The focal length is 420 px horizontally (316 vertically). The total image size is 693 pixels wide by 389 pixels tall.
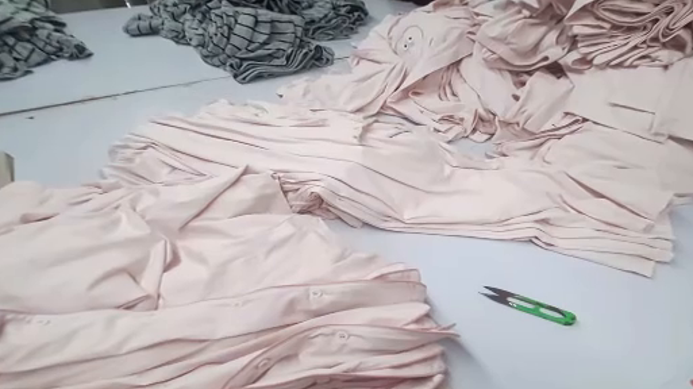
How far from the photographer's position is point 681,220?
0.54 meters

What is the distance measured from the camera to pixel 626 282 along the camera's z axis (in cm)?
44.6

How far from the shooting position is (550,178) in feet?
1.93

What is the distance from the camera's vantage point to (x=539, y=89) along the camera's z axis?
29.67 inches

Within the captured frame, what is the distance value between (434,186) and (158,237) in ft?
1.22

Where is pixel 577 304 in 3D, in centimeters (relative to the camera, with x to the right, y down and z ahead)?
(25.4, 16.0, 42.3)

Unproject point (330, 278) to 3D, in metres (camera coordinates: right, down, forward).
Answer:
(-0.016, 0.126, 0.461)

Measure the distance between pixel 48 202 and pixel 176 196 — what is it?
20.5 cm

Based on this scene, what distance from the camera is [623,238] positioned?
19.38 inches

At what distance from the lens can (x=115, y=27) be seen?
1.65 meters

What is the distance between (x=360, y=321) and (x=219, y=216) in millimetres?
274

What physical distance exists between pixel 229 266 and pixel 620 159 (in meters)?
0.57

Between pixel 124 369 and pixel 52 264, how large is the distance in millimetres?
170

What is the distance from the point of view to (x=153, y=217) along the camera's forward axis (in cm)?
55.8

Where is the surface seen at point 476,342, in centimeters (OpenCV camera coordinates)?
(13.5, 20.3, 40.3)

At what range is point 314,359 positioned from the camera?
365mm

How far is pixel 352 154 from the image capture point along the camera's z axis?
61.2 cm

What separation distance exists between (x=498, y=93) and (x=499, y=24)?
15.1 cm
